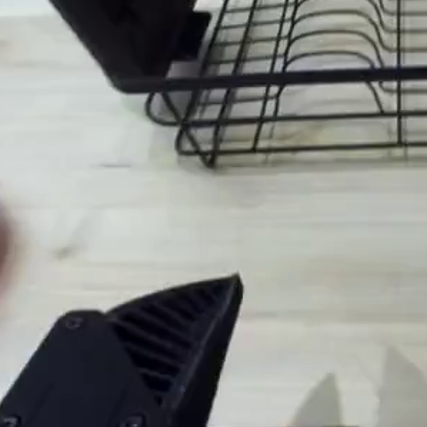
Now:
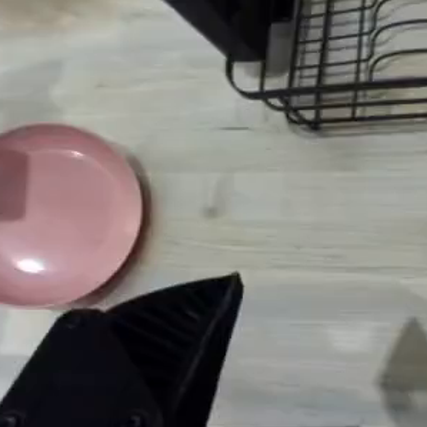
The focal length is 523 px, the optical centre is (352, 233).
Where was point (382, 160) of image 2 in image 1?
[285, 197]
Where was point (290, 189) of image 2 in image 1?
[171, 227]
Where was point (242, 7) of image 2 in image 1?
[139, 20]
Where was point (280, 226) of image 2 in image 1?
[151, 267]
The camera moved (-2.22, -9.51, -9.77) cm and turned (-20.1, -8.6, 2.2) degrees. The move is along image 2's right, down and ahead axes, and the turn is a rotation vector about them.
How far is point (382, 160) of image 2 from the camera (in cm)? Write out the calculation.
Match in image 1: (285, 197)
Lens distortion: small
Corrected for the turn = (285, 197) rotated by (20.1, 8.6, -2.2) degrees = (357, 2)
Disparity in y = 2 - 160 = -158 px
Pixels from centre = 2 - 233 = -231 px
Depth = (focal length * move down - pixels from centre * move ahead) / disparity = (523 * (-9.51) - (-231) * (-9.77)) / (-158) = (-4973.73 - 2256.87) / (-158) = -7230.6 / (-158) = 45.8 cm
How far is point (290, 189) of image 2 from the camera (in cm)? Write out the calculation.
Match in image 1: (171, 227)
Lens distortion: small
Corrected for the turn = (171, 227) rotated by (20.1, 8.6, -2.2) degrees = (243, 45)
Disparity in y = 45 - 189 = -144 px
Pixels from centre = 45 - 233 = -188 px
Depth = (focal length * move down - pixels from centre * move ahead) / disparity = (523 * (-9.51) - (-188) * (-9.77)) / (-144) = (-4973.73 - 1836.76) / (-144) = -6810.49 / (-144) = 47.3 cm
